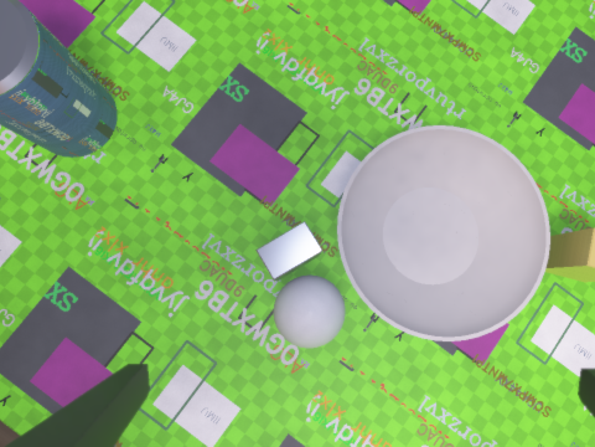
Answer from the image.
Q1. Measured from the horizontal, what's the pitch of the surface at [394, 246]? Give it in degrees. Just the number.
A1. 0

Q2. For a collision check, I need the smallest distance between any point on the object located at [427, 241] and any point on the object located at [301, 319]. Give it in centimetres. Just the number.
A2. 1.3

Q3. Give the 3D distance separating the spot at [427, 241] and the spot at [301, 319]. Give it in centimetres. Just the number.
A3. 12.3

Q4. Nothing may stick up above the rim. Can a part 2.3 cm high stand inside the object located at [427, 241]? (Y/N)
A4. Y.

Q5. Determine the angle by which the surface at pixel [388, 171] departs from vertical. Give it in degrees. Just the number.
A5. 48

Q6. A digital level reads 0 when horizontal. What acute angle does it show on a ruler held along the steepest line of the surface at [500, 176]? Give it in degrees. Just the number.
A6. 46

